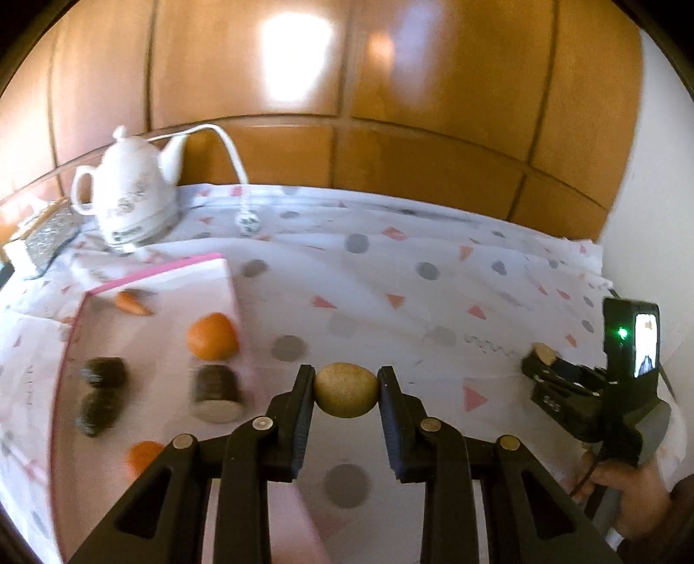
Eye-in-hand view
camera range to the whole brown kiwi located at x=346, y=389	10.0 centimetres.
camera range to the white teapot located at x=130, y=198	26.5 centimetres.
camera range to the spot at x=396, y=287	30.7 centimetres.
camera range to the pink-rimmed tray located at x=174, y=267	24.5 centimetres.
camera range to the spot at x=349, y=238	34.2 centimetres.
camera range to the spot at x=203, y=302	24.3 centimetres.
